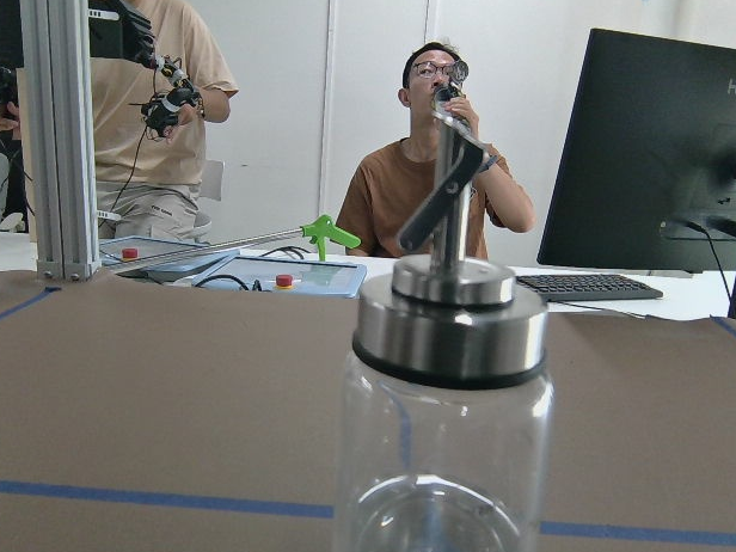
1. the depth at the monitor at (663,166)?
~77.2 centimeters
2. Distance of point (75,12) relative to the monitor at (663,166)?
~76.3 centimeters
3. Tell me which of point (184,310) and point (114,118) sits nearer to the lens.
point (184,310)
